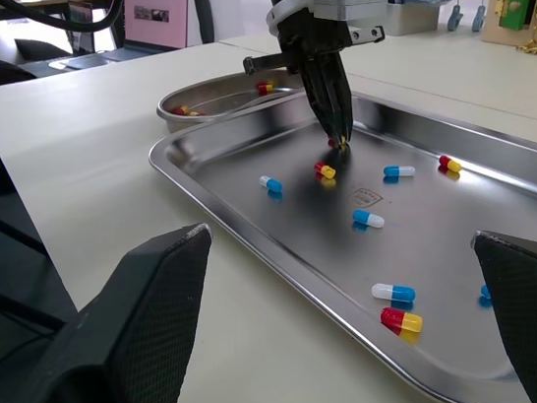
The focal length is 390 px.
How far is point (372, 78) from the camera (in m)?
0.505
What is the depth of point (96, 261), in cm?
22.4
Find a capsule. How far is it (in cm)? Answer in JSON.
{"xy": [393, 317], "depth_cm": 17.2}
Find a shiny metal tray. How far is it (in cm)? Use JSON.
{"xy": [517, 187], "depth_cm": 27.1}
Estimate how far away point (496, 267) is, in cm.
9.1
